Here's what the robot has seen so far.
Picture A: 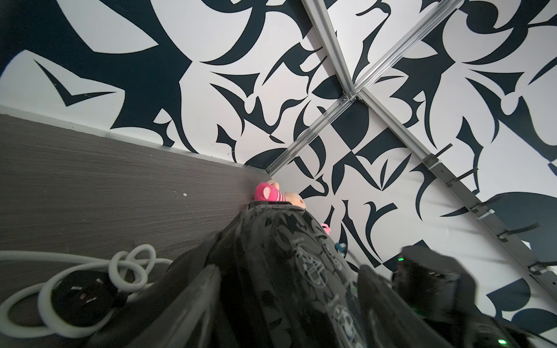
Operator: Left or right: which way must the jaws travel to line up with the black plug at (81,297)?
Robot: Left
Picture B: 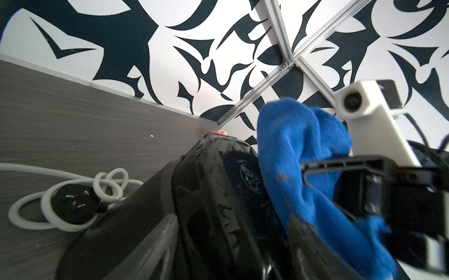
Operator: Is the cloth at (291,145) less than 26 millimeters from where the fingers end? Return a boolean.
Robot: False
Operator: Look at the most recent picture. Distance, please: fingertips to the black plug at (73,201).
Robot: 218 millimeters
